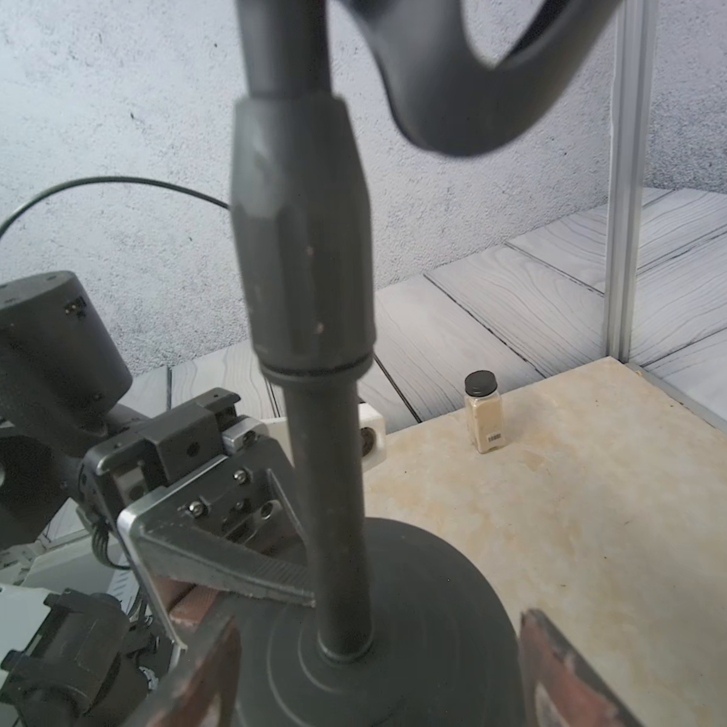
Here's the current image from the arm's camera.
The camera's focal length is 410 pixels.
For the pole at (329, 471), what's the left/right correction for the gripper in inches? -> Left by 0.5 in
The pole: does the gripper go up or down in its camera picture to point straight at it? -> Up
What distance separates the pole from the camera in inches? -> 3.6 in
